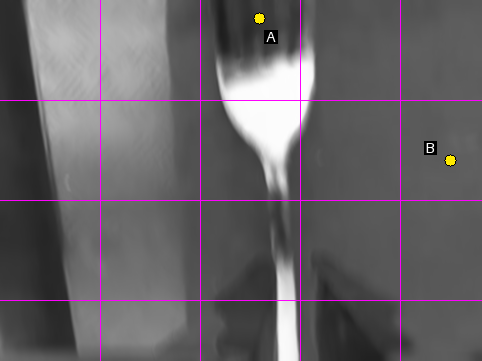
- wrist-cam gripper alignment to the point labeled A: 1 centimetre left, then 6 centimetres up
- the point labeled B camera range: 12 centimetres
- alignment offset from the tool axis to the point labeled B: 5 centimetres right, then 2 centimetres up
